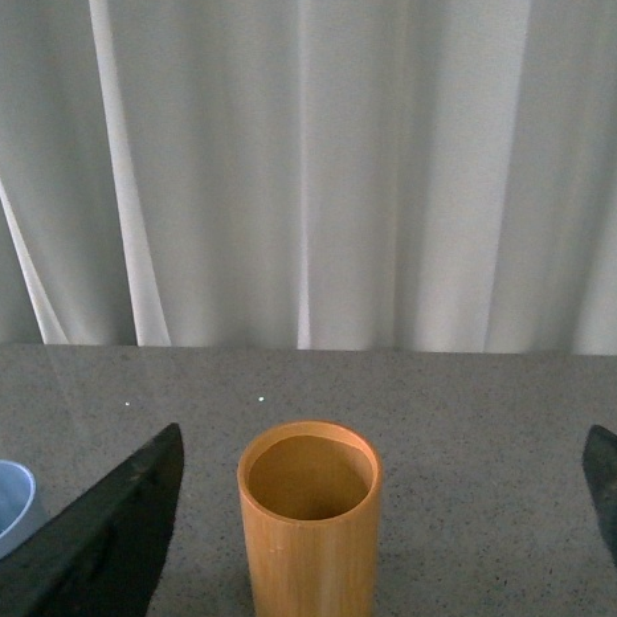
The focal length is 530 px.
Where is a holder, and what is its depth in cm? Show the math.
Location: (309, 523)
Edges: (244, 525), (378, 525)
Apparent size = 378 - 244 = 134 px
Physical size ~ 7.5 cm
Distance from the camera = focal length * physical size / apparent size = 530 * 7.5 / 134 = 29.7 cm
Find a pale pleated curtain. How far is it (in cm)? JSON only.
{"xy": [343, 168], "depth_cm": 53.6}
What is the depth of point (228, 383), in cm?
60.2
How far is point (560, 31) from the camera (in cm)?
46.7
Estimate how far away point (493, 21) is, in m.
0.461
